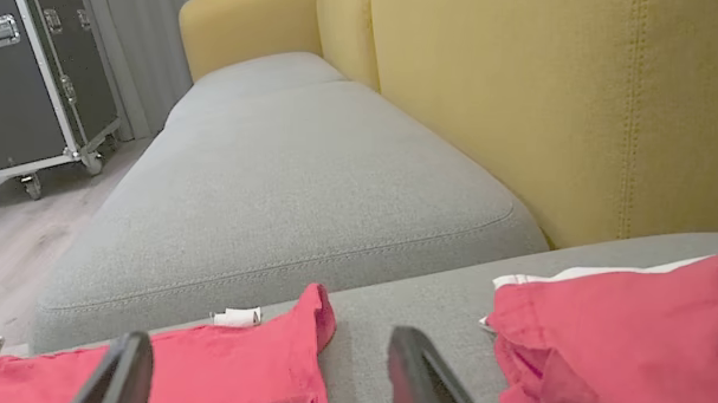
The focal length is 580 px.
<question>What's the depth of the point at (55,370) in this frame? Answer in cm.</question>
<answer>33.0 cm</answer>
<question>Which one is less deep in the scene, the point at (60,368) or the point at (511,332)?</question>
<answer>the point at (511,332)</answer>
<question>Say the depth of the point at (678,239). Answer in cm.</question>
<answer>46.9 cm</answer>
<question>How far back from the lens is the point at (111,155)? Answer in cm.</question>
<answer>309.3 cm</answer>
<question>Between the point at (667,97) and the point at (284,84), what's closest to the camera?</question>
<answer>the point at (667,97)</answer>
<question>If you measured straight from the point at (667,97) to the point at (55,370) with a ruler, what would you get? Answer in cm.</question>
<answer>51.8 cm</answer>
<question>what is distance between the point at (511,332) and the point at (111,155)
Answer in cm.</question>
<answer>317.4 cm</answer>
